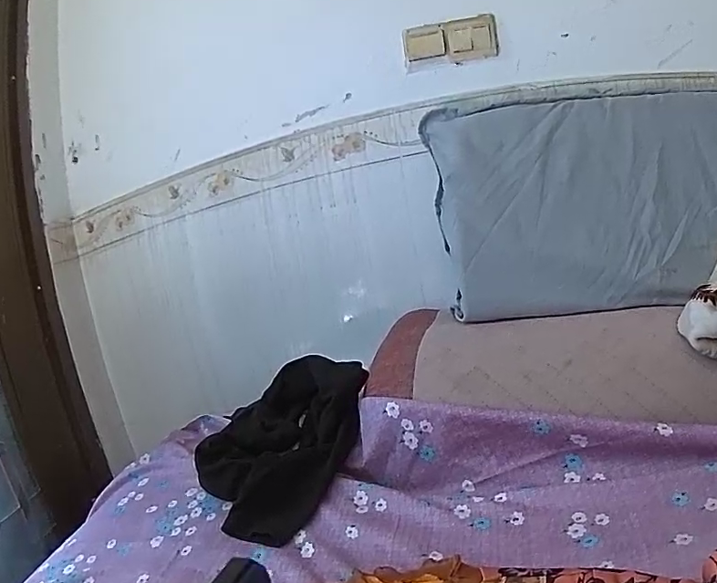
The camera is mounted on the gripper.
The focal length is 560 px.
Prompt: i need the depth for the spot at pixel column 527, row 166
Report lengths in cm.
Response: 85.7 cm

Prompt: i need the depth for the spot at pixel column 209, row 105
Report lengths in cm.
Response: 115.2 cm

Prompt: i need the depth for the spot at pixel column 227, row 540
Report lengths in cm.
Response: 72.5 cm

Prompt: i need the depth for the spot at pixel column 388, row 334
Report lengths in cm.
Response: 99.9 cm

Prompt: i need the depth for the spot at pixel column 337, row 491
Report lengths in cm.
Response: 77.4 cm

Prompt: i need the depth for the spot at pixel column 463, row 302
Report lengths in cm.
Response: 89.4 cm

